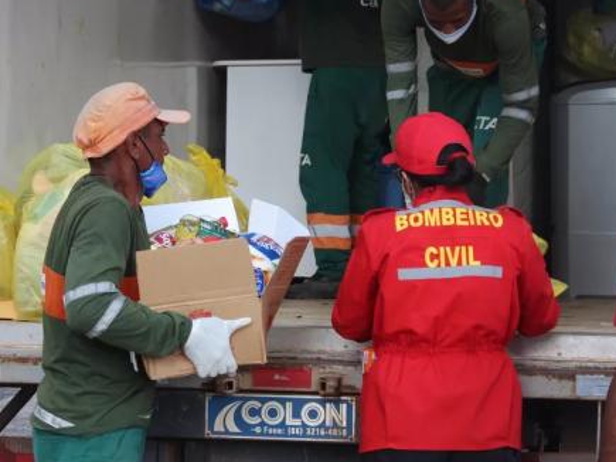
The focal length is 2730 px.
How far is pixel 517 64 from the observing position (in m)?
9.10

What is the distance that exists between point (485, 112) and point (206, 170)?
101 cm

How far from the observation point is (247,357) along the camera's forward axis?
639cm

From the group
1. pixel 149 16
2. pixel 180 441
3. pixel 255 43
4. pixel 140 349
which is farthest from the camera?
pixel 255 43

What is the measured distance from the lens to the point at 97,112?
626cm

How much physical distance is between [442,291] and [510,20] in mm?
2967

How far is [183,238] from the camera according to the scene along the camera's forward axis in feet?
25.0

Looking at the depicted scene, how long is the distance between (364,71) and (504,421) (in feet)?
15.5

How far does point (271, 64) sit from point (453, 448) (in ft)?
18.7

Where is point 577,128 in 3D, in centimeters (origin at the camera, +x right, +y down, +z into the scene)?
(117, -45, 1185)

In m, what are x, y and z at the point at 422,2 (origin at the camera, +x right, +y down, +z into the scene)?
(0.37, -0.74, 8.79)

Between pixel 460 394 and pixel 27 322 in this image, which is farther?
pixel 27 322

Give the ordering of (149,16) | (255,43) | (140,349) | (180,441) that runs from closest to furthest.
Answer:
(140,349), (180,441), (149,16), (255,43)

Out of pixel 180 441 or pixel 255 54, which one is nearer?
pixel 180 441

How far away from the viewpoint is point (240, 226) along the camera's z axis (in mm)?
8693

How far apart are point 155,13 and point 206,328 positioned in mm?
4900

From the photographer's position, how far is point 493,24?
899 cm

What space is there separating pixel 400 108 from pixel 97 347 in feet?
11.5

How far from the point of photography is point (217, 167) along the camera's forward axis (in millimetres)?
9824

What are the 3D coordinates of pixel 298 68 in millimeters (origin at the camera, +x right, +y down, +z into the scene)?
(-42, -688, 11577)

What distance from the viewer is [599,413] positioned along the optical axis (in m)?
6.94

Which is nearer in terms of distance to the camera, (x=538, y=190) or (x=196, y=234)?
(x=196, y=234)

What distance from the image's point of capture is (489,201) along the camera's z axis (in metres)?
9.60
